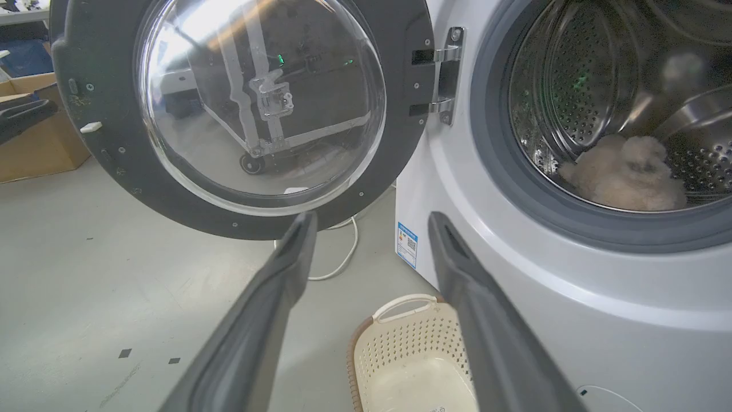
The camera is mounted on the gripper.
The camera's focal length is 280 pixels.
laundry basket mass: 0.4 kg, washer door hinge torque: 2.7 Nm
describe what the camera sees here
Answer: A front-loading washing machine with its round door swung open, a fluffy pale item in the metal drum, a cream basket on the grey floor below, and two gripper fingers in the foreground.
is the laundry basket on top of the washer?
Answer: No, the basket is on the floor.
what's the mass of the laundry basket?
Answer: 0.4 kg
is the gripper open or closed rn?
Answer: Open, fingers apart
Would the machine near (572,274) be more than 0.55 m from the camera in this shot? Return JSON.
Answer: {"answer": false}
